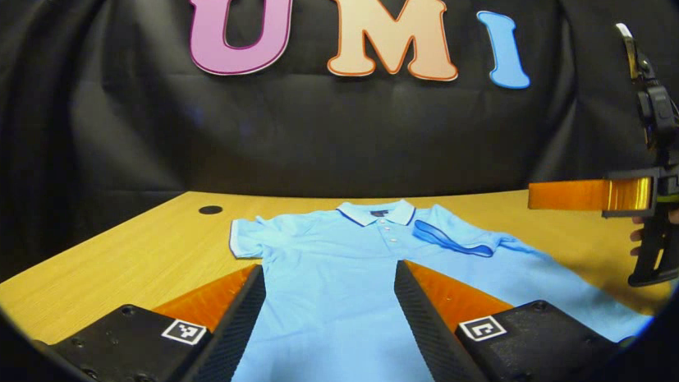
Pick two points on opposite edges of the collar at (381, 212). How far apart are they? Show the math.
Actual size ≈ 14.3 cm
Edges: (343, 214), (414, 211)
Size in pixels = sqrt((414 - 343)^2 + (214 - 211)^2) = 71 px
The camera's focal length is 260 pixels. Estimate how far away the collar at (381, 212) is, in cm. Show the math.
Depth = focal length * actual size / size in pixels = 260 * 14.3 / 71 = 52.4 cm
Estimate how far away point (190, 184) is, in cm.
63.8
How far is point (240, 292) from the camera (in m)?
0.103
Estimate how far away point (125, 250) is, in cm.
28.0
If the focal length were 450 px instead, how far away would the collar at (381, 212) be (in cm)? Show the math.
Depth = focal length * actual size / size in pixels = 450 * 14.3 / 71 = 90.6 cm
